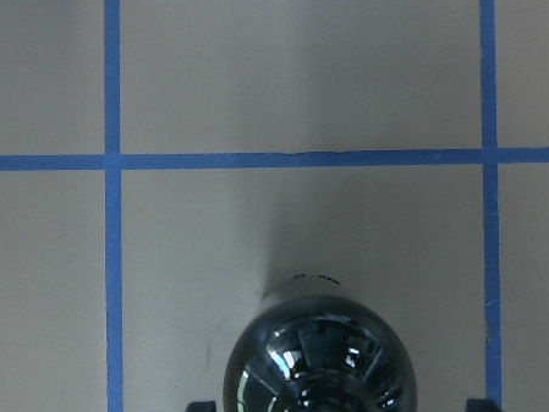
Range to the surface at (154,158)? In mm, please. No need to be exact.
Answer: It's roughly 363 millimeters from the lens.
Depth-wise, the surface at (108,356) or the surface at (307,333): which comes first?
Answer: The surface at (307,333) is closer to the camera.
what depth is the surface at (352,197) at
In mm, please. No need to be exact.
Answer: I'd say 359 millimeters.
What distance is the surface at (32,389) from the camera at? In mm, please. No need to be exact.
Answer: It's 360 millimeters away.
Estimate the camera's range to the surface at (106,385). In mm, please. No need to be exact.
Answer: 359 millimeters.
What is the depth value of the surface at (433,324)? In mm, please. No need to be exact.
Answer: 355 millimeters from the camera.
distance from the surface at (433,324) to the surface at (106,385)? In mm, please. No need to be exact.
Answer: About 210 millimeters apart.
